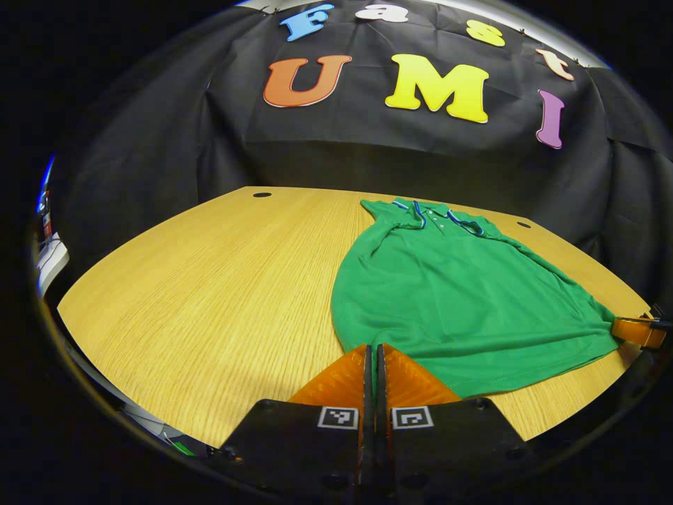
Depth-wise, point [280, 286] or point [370, 359]: which comes first?
Options: point [280, 286] | point [370, 359]
Answer:
point [370, 359]
Between point [507, 280] and point [404, 327], which is at greater depth?
Options: point [507, 280] | point [404, 327]
Answer:
point [507, 280]
Find the depth of point [385, 172].
Options: 63 centimetres | 126 centimetres
Answer:
63 centimetres
Please tell me the depth of point [484, 369] as seen from the camera.
Options: 13 centimetres | 22 centimetres | 7 centimetres
Answer:
13 centimetres
Less than 40 centimetres between the lens and point [214, 334]?
Options: Yes | No
Answer:
Yes
